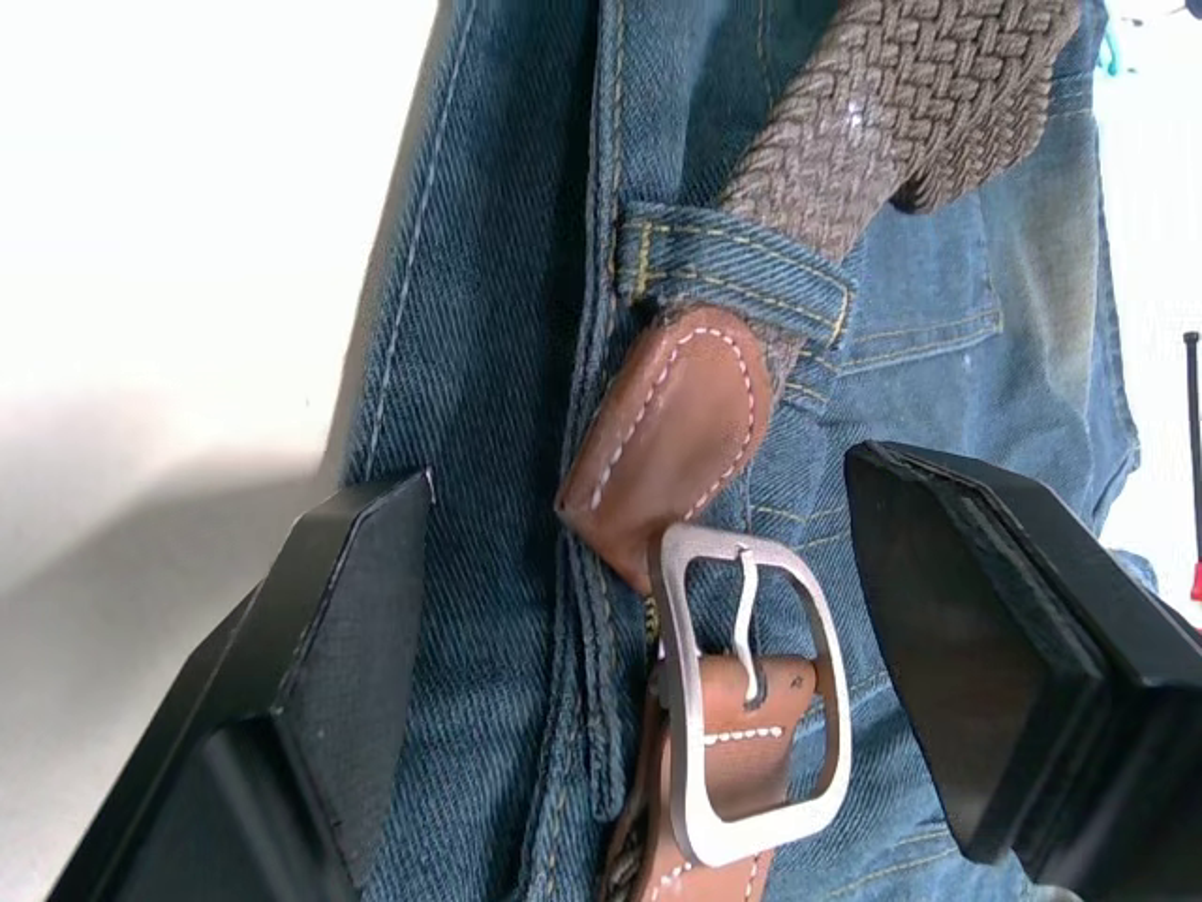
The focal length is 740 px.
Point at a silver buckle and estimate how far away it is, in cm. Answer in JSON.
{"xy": [710, 840], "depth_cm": 8.8}
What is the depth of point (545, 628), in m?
0.105
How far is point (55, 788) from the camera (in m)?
0.084
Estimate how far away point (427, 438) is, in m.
0.103
